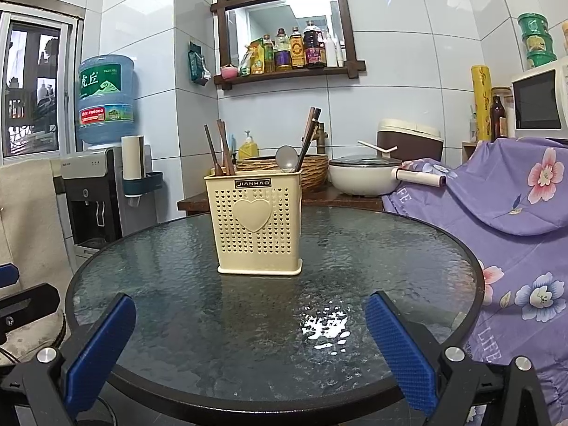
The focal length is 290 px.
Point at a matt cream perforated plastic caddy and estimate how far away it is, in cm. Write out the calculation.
Pixel: (255, 207)
Edge pixels: (252, 171), (253, 274)
Size in pixels = √((253 - 252)² + (274 - 171)²) = 103 px
True size ≈ 16.1 cm
Distance = focal length × true size / size in pixels = 290 × 16.1 / 103 = 45.3 cm
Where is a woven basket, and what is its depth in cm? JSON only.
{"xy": [315, 165], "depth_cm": 106.0}
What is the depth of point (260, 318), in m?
0.325
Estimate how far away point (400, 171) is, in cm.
86.9
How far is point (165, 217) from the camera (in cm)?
128.1
